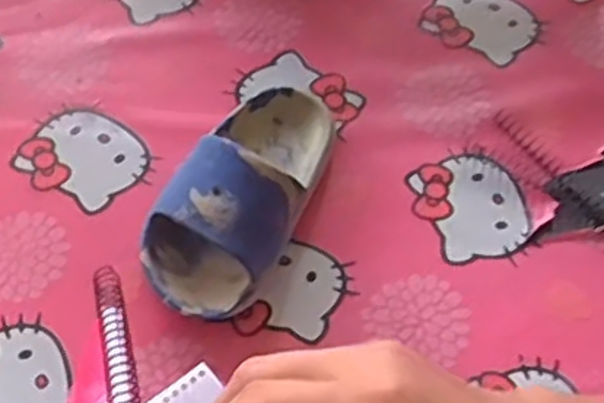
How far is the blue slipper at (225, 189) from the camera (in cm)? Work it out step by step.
Edge pixels: (309, 91), (166, 305)
True span parallel to the image plane: about 16.2 cm
Span in pixels = sqrt((309 - 166)^2 + (305 - 91)^2) = 257 px
Focal length: about 850 px
Distance from the camera = focal length * true span / span in pixels = 850 * 16.2 / 257 = 53.6 cm
